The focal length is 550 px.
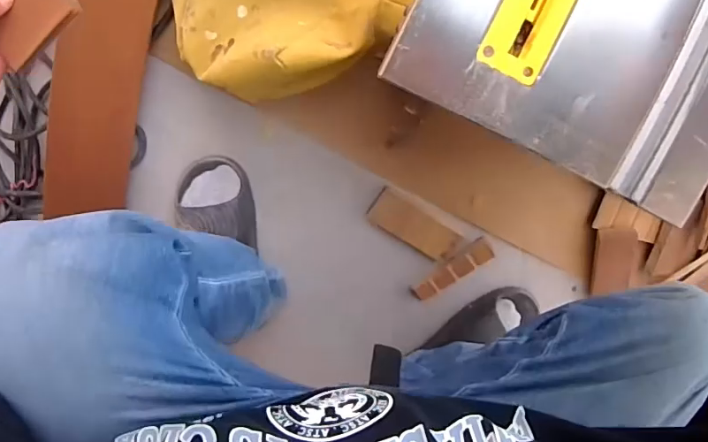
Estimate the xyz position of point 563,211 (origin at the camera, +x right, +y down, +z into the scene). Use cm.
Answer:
(28.7, -0.8, 71.7)

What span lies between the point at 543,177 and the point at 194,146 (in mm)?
473

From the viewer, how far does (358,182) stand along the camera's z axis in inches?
28.45

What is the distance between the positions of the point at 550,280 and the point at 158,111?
611mm

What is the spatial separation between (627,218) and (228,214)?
1.802 ft

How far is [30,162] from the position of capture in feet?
2.371

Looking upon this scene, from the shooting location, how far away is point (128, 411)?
0.355 meters

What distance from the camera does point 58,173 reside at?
0.663 meters

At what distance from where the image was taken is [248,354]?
84.0 cm

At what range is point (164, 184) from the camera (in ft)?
2.460

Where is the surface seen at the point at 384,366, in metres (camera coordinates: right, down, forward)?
(0.029, 0.142, 0.518)

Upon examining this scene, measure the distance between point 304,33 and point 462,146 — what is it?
0.277m

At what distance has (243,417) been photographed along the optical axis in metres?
0.328

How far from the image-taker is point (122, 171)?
27.15 inches

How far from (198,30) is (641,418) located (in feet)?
1.910

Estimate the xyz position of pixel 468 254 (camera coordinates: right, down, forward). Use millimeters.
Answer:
(157, 48, 749)

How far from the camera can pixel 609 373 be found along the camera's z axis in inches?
16.86

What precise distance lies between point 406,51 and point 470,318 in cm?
50.5
